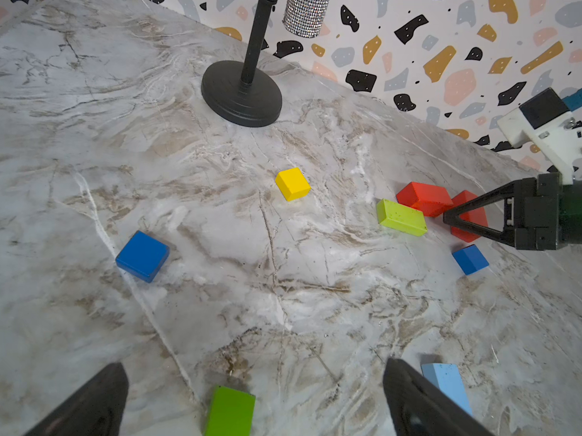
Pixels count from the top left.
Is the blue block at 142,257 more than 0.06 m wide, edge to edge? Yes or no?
No.
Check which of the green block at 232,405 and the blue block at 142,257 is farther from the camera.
blue block
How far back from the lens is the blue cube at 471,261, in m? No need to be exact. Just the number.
0.33
